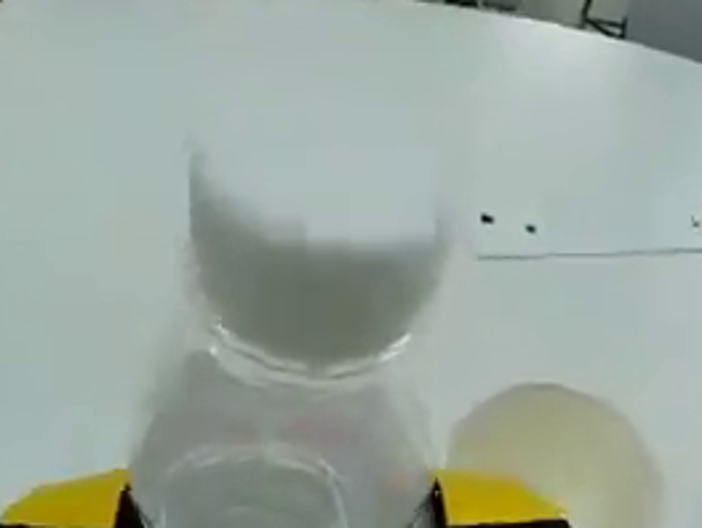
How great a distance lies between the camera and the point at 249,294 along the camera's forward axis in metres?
0.065

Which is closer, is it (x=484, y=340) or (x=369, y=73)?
(x=484, y=340)

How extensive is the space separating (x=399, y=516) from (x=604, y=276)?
0.326m

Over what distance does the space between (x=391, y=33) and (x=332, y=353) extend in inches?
26.81

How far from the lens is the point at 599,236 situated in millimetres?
401

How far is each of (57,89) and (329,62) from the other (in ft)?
0.903

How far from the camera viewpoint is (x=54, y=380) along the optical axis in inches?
8.91

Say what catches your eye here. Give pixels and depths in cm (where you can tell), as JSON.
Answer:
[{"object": "clear plastic bottle", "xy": [278, 449]}, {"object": "white table", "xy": [78, 209], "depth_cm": 31.7}, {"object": "pale round lid", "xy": [559, 470], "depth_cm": 15.7}]

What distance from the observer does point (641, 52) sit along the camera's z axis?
95.0 centimetres

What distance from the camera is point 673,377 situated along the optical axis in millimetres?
301

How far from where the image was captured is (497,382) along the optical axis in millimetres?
278

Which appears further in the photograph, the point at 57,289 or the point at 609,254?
the point at 609,254

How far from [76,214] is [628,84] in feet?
2.503

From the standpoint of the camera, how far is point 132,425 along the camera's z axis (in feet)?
0.722

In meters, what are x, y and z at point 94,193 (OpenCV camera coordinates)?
(-0.163, -0.044, 0.331)

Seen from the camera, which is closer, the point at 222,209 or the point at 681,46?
the point at 222,209

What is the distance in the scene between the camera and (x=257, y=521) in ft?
0.268

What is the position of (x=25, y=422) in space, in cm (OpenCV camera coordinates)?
(-13.8, 7.1, 20.7)
